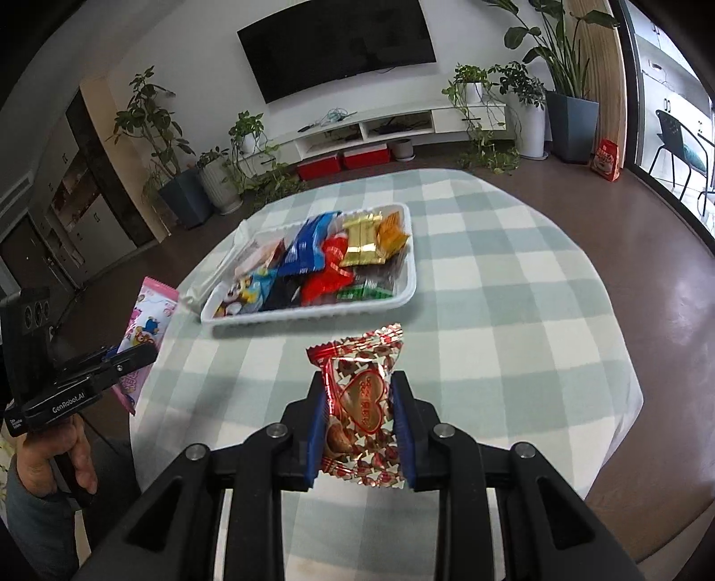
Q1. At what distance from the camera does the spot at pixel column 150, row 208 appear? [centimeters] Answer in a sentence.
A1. The spot at pixel column 150, row 208 sits 213.9 cm from the camera.

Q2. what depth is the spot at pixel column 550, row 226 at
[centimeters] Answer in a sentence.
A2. Along the camera's viewing axis, the spot at pixel column 550, row 226 is 30.1 cm out.

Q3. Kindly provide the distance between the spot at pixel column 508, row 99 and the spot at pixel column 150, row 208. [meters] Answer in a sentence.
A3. The distance separating the spot at pixel column 508, row 99 and the spot at pixel column 150, row 208 is roughly 3.367 m.

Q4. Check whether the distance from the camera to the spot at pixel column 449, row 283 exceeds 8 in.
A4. yes

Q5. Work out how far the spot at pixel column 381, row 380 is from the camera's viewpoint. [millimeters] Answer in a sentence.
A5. Seen from the camera, the spot at pixel column 381, row 380 lies at a depth of 112 mm.

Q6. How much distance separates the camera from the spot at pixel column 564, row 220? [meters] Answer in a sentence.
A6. The spot at pixel column 564, row 220 lies at roughly 1.006 m from the camera.

